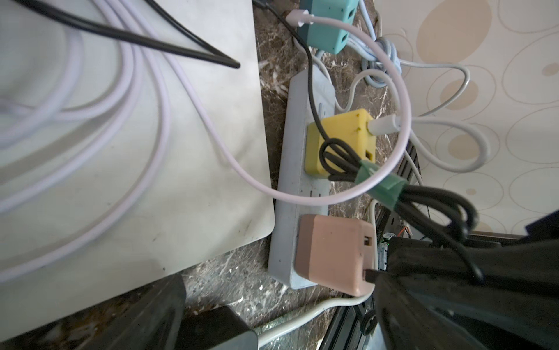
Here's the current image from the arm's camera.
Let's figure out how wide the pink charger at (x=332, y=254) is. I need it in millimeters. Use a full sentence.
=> To grasp the pink charger at (x=332, y=254), the gripper must open about 53 mm.
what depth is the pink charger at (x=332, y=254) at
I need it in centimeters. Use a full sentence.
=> From the lens, the pink charger at (x=332, y=254) is about 12.5 cm away.
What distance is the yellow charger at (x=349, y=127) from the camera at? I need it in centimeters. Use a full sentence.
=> The camera sees the yellow charger at (x=349, y=127) at a depth of 13.4 cm.
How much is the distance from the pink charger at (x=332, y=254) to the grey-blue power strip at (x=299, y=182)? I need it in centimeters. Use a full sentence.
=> The direct distance between the pink charger at (x=332, y=254) and the grey-blue power strip at (x=299, y=182) works out to 5.5 cm.
